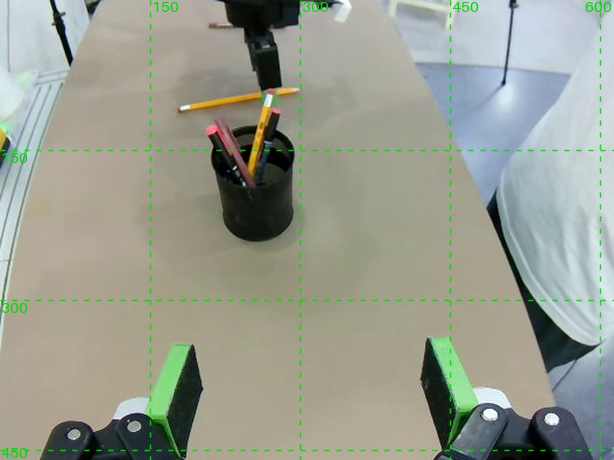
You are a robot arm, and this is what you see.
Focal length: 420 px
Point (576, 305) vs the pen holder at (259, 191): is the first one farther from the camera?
Yes.
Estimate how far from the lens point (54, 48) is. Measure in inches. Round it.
About 65in.
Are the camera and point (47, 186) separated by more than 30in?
No.
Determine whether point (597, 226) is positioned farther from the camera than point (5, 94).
No.
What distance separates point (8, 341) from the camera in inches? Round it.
About 15in.
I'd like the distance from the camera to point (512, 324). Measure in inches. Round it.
About 17in.
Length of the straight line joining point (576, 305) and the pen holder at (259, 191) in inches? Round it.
About 19in.
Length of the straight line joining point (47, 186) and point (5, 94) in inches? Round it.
About 17in.
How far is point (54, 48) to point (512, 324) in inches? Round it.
About 84in.
